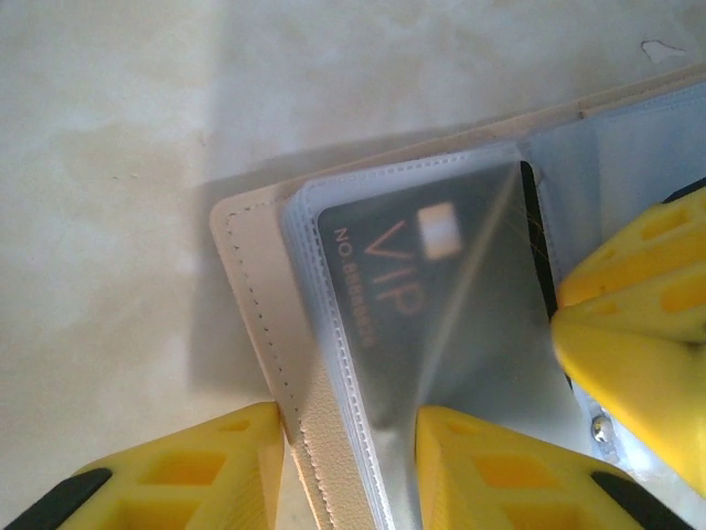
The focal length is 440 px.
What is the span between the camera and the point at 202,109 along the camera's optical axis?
95mm

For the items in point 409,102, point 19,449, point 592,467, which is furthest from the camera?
point 409,102

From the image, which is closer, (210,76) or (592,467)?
(592,467)

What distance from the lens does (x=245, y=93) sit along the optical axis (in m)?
0.097

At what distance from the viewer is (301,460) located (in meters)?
0.100

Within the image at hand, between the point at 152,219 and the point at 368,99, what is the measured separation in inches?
2.25

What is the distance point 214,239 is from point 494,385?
76 millimetres

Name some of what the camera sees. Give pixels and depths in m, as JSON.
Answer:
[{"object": "tabletop", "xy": [110, 166], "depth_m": 0.090}, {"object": "card holder", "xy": [248, 320], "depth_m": 0.095}]

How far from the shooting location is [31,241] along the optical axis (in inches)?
3.40

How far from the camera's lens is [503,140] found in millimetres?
112

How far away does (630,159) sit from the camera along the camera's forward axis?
4.87 inches

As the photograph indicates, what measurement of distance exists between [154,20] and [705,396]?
0.401ft

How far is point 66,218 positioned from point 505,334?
103 mm

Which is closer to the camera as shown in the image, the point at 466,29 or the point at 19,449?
the point at 19,449

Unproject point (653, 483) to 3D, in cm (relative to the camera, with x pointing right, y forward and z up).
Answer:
(9.2, 12.8, -6.4)

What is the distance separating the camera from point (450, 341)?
0.345 feet

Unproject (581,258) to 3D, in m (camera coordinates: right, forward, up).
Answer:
(0.065, 0.119, 0.003)

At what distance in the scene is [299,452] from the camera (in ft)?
0.327
